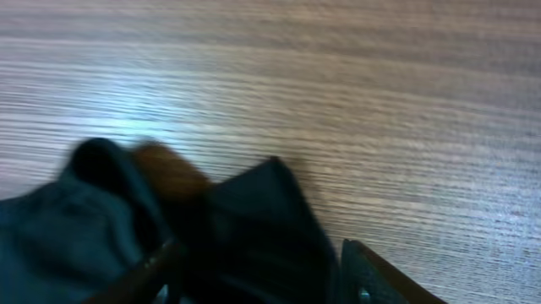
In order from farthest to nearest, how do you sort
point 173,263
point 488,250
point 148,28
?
point 148,28
point 488,250
point 173,263

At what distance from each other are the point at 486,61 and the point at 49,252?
23.4 cm

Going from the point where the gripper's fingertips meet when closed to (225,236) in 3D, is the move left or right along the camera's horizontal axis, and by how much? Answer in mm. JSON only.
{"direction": "left", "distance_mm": 21}

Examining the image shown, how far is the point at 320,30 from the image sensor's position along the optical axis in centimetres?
12.3

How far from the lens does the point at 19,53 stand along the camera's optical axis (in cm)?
15.3

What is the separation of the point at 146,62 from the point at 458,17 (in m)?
0.14

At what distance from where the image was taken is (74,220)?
0.479ft

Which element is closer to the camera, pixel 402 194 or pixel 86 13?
pixel 402 194

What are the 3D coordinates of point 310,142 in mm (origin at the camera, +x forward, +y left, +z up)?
(126, -20, 4)

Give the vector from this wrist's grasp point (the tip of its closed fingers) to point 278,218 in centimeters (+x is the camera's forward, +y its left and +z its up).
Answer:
(3.4, -0.5, 0.4)

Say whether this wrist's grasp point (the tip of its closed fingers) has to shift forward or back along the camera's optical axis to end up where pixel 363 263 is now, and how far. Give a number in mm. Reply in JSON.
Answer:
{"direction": "back", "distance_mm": 19}

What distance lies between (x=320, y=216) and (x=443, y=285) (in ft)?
0.20

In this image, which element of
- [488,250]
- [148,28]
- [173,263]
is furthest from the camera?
[148,28]

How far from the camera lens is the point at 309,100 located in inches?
4.95

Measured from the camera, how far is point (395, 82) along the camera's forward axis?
0.390ft

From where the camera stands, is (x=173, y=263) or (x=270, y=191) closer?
(x=173, y=263)

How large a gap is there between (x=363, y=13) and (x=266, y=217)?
0.10m

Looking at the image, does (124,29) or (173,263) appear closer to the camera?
(173,263)

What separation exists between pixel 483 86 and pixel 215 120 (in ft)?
0.39

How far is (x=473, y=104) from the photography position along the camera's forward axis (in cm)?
11.4

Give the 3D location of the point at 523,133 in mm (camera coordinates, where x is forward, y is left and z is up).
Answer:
(111, -105, 7)

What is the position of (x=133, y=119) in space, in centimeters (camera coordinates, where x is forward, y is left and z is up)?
(14.2, 7.0, 1.7)

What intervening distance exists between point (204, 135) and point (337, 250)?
84mm

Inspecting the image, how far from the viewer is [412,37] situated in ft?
0.38

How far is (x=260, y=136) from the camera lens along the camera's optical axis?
0.428 feet

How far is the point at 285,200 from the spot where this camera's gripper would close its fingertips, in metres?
0.04

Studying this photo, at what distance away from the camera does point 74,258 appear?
0.15m
